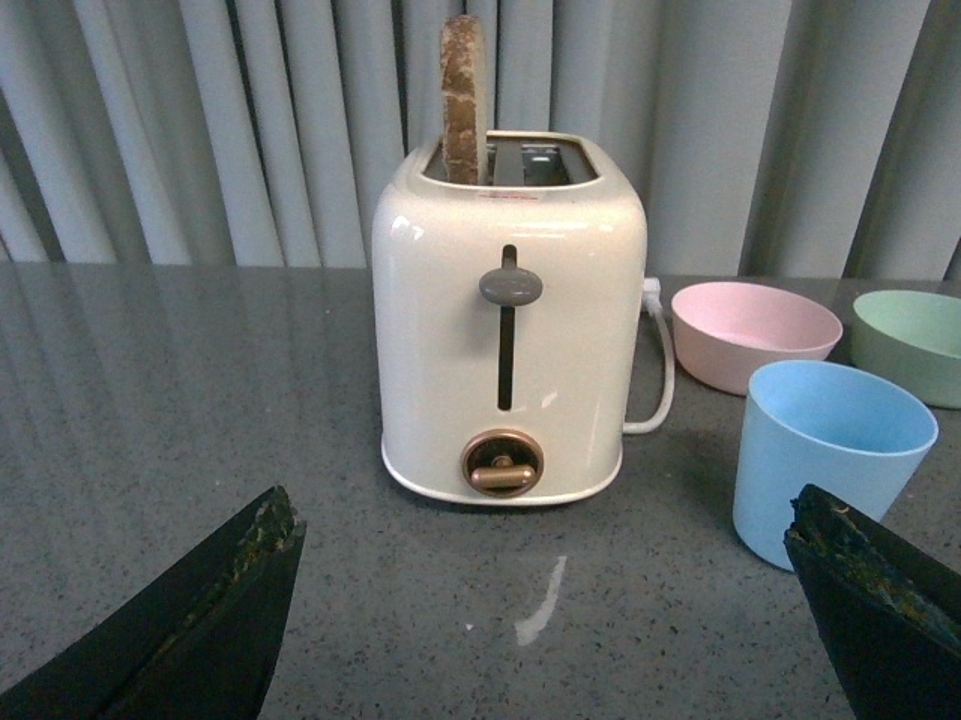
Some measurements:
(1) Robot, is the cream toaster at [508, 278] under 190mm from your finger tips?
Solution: yes
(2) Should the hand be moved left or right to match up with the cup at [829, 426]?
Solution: right
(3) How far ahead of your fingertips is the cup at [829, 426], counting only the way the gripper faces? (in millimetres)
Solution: 171mm
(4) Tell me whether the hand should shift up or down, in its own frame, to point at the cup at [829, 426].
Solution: down
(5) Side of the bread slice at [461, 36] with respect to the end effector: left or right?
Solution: left
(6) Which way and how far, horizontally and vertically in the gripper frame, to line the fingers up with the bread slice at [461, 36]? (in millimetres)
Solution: left: 18mm and up: 64mm
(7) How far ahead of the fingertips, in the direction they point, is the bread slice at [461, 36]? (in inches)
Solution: 10.3in
